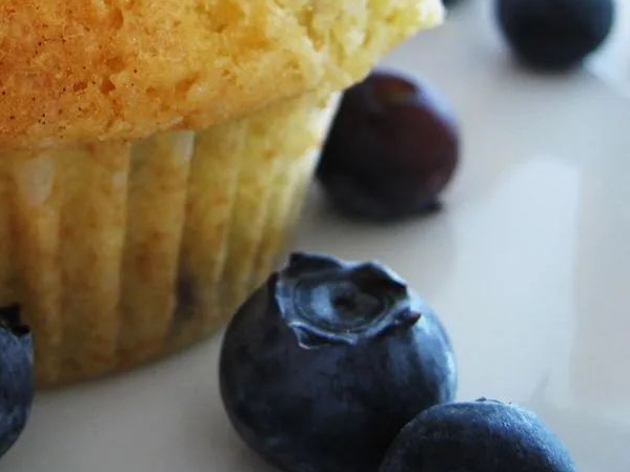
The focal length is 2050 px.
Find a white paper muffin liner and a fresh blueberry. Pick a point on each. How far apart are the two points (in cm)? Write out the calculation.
White paper muffin liner: pixel (5, 222), depth: about 18.2 cm
Fresh blueberry: pixel (331, 367), depth: about 16.6 cm
Gap across the image: about 2.9 cm
Depth gap = 18.2 - 16.6 = 1.6 cm
Distance = sqrt(gap across the image^2 + depth gap^2) = sqrt(2.9^2 + 1.6^2) = 3.3 cm
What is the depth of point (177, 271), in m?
0.190
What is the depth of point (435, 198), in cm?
20.6
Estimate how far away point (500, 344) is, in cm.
18.6
